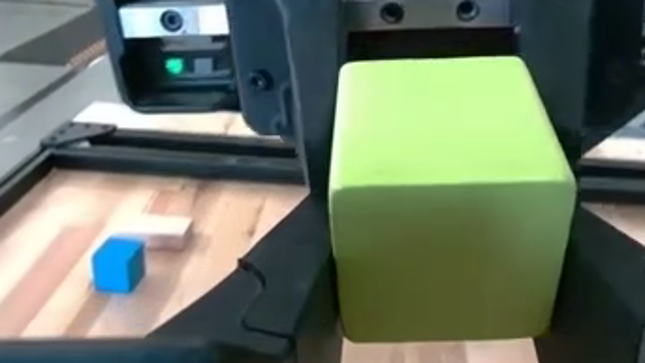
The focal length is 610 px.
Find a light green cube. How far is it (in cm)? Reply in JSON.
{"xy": [450, 198], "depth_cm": 7.1}
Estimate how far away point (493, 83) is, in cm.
8.4
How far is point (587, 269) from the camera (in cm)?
7.5
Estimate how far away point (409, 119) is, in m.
0.079
